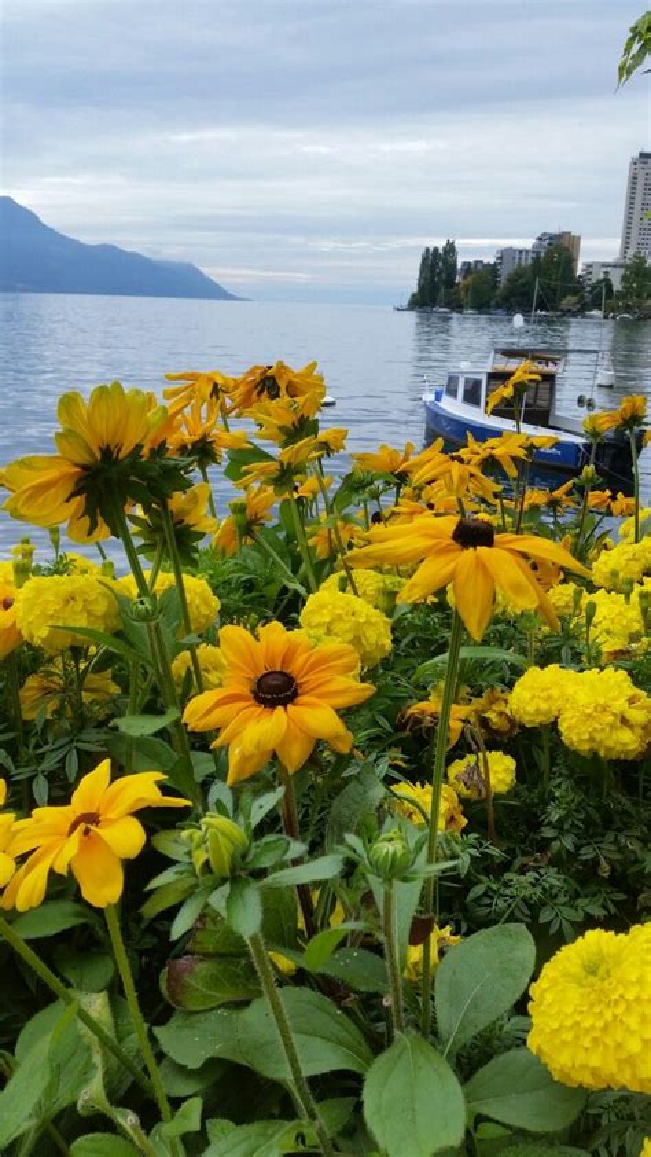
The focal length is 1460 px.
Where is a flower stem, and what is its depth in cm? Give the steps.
Position in the image: (434, 796)
Edges: (426, 1039), (455, 610)
Apparent size = √((455 - 426)² + (1039 - 610)²) = 430 px
Actual size ≈ 21.6 cm
Depth = focal length × actual size / apparent size = 1460 × 21.6 / 430 = 73.3 cm
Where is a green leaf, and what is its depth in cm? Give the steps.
Position in the image: (263, 1038)
Edges: (155, 1032), (364, 1040)
Apparent size = √((364 - 155)² + (1040 - 1032)²) = 209 px
Actual size ≈ 10.7 cm
Depth = focal length × actual size / apparent size = 1460 × 10.7 / 209 = 74.7 cm
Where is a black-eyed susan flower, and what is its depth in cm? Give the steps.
Position in the image: (469, 565)
Edges: (350, 551), (587, 573)
Apparent size = √((587 - 350)² + (573 - 551)²) = 238 px
Actual size ≈ 11.9 cm
Depth = focal length × actual size / apparent size = 1460 × 11.9 / 238 = 73.0 cm
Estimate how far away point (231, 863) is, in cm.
63.2
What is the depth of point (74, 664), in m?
0.993
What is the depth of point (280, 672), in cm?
77.3
